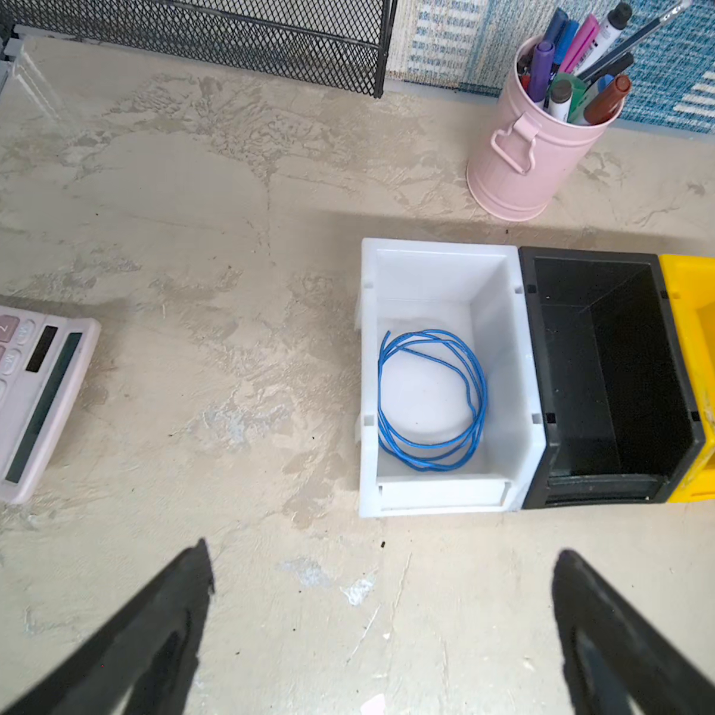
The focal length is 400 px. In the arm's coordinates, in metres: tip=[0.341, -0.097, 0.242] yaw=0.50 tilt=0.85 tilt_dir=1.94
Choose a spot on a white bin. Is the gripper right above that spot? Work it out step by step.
White bin: at (441, 495)
Where the gripper would land: (334, 533)
Error right in the picture ≈ 0.073 m
Error up in the picture ≈ 0.024 m
Picture right, in the arm's axes = (cos(yaw), sin(yaw)) = (cos(0.50), sin(0.50)) = (0.878, 0.479)
Picture up, in the arm's axes = (-sin(yaw), cos(yaw)) = (-0.479, 0.878)
Move = error right · picture right + error up · picture up = 0.073 · (0.878, 0.479) + 0.024 · (-0.479, 0.878) = (0.053, 0.056) m
Target = tip + move = (0.341, -0.097) + (0.053, 0.056) = (0.394, -0.041) m
Length of the move = √(0.053² + 0.056²) = 0.077 m
Lined up (within 0.02 m)? 0.077 ≥ 0.02, so no
